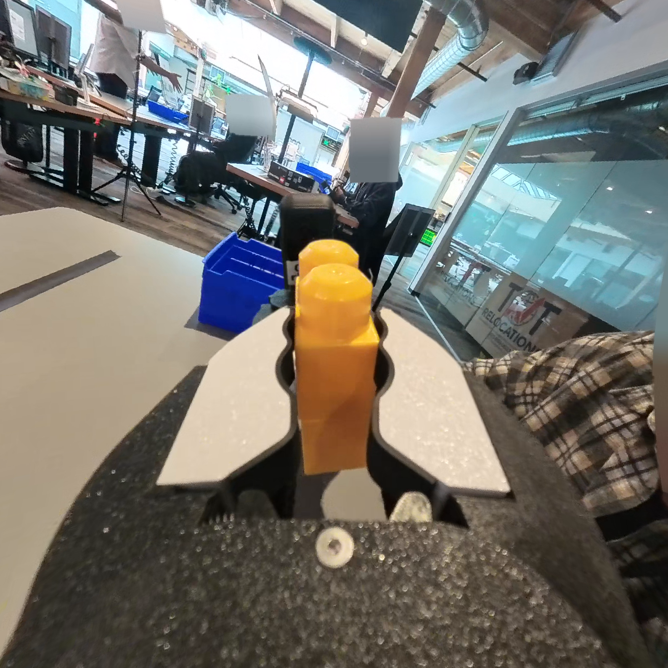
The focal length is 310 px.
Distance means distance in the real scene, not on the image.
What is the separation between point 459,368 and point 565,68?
13.978 feet

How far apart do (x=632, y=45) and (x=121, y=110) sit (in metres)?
3.884

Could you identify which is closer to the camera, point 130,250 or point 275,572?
point 275,572

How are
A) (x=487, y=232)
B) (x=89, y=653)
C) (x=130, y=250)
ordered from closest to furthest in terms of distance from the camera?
(x=89, y=653), (x=130, y=250), (x=487, y=232)

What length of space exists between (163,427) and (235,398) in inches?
0.69

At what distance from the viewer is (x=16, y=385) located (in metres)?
0.287

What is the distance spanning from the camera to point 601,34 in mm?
2548

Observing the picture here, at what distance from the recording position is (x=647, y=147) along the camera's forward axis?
84.81 inches

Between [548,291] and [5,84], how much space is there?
3.661m

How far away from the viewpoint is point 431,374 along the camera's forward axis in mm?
91

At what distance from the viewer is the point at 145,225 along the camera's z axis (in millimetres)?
2691

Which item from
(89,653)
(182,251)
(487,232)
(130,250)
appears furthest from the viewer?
(487,232)

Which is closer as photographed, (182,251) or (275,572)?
(275,572)

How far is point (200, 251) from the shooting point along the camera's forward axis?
2699 millimetres

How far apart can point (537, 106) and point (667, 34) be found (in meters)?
1.269

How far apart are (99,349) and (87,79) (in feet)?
10.625

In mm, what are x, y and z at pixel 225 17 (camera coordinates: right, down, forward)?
(-1742, -5103, 5020)

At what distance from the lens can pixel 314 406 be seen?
4.81 inches

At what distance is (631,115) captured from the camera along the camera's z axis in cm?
230.3

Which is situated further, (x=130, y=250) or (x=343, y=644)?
(x=130, y=250)

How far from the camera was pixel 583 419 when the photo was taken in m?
0.364

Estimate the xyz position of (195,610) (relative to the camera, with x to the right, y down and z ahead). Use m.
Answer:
(-0.019, 0.038, 0.042)

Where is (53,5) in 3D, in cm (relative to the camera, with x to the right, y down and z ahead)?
(-395.1, -463.0, 442.1)
